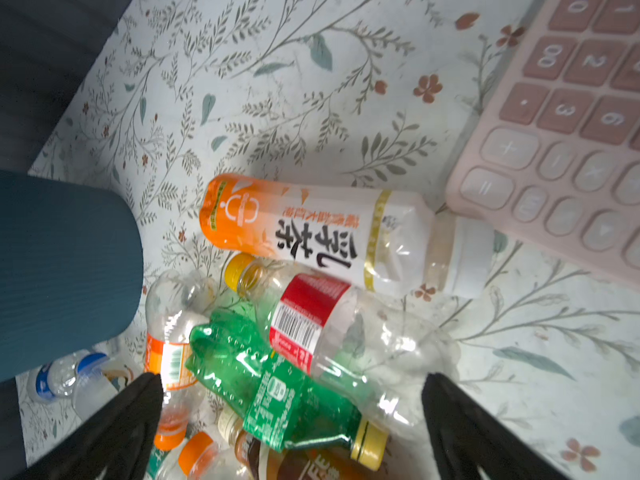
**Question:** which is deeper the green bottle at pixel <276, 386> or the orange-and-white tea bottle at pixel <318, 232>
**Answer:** the green bottle

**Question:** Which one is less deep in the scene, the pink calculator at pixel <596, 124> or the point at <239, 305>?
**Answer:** the pink calculator at pixel <596, 124>

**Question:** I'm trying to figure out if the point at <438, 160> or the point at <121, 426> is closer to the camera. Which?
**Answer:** the point at <121, 426>

